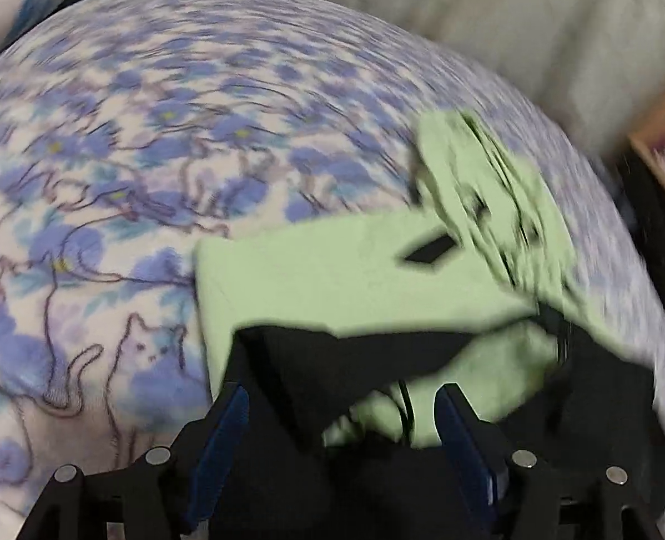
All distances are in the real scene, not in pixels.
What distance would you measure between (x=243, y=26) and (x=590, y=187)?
92.5 centimetres

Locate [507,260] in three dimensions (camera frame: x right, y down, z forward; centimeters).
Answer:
(18.9, -1.3, 33.8)

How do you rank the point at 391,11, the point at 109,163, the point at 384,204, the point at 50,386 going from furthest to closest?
the point at 391,11 > the point at 384,204 > the point at 109,163 > the point at 50,386

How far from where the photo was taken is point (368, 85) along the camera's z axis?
1.472 ft

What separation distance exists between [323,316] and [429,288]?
0.302 feet

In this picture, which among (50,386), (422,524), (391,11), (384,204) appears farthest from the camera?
(391,11)

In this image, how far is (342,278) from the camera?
22.6 centimetres

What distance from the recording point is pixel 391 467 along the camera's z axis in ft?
0.529

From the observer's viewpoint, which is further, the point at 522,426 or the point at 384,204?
the point at 384,204

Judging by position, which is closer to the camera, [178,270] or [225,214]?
[178,270]

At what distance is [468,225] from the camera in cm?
32.0

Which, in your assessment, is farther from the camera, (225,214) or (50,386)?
(225,214)

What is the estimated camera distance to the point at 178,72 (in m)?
0.323

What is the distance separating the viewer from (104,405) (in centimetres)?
13.3

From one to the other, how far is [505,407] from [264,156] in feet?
0.953

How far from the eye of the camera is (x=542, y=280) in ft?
1.133

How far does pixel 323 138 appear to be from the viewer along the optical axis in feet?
1.113

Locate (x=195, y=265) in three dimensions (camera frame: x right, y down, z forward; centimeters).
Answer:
(-8.8, -0.4, 20.7)

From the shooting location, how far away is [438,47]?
35.18 inches

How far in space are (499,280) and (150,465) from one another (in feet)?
1.077

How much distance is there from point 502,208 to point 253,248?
315 mm

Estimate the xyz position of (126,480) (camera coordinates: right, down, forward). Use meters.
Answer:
(-0.048, 0.047, 0.057)

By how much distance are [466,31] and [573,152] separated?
1.860 ft
